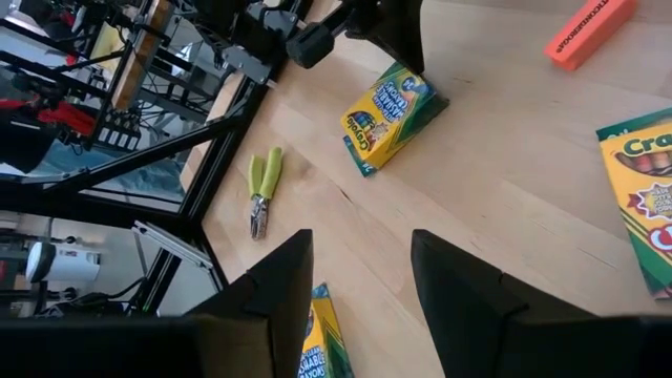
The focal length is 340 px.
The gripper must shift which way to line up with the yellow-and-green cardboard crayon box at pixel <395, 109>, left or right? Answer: Relative to the end effector, the yellow-and-green cardboard crayon box at pixel <395, 109> falls on the right.
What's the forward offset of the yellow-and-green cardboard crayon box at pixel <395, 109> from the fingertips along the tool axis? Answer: The yellow-and-green cardboard crayon box at pixel <395, 109> lies ahead of the gripper tips, along the gripper axis, by 25.2 centimeters.
